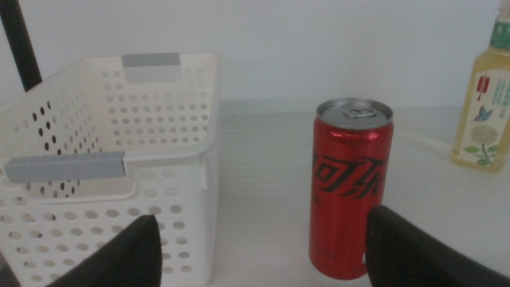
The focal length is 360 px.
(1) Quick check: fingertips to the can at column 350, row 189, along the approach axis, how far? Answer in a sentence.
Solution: To be level with the can at column 350, row 189, the gripper must still advance 125 mm.
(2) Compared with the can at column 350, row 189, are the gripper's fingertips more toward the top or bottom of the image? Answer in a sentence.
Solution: The gripper's fingertips are closer to the bottom edge than the can at column 350, row 189.
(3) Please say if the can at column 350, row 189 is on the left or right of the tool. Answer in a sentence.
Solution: From the hand's current position, the can at column 350, row 189 is to the right.
